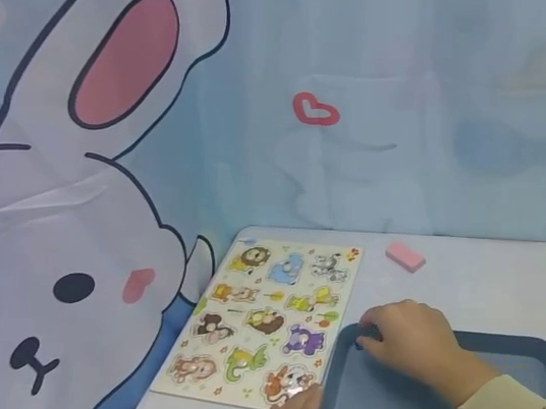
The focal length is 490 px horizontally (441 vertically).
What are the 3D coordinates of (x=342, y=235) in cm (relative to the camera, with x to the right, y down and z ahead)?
(11.7, 5.9, 81.4)

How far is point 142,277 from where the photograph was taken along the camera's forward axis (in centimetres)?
65.2

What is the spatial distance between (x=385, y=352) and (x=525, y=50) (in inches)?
16.03

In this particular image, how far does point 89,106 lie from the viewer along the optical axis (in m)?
0.529

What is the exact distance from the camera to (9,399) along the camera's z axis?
0.532 meters

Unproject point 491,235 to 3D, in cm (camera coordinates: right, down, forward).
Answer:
(34.4, 5.5, 72.1)

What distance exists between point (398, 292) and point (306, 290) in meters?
0.142

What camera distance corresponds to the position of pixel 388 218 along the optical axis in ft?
2.546

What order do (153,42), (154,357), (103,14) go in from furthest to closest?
(154,357) > (153,42) > (103,14)

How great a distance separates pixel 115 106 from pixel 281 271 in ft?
1.257

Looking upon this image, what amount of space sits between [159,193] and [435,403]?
0.436 meters

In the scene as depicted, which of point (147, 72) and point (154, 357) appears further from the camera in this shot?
point (154, 357)

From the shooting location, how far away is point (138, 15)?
1.785ft

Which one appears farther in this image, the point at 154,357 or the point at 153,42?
the point at 154,357

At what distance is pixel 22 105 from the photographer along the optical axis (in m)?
0.501

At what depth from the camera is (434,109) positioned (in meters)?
0.598

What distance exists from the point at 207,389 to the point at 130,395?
9.6cm

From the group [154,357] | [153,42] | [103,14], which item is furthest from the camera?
[154,357]

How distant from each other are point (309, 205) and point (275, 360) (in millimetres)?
277

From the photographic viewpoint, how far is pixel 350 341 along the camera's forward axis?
625 millimetres

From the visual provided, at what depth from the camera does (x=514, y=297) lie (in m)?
0.622

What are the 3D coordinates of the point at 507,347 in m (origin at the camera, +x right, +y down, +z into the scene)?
(0.290, 0.199, 0.566)

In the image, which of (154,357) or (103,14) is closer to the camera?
(103,14)
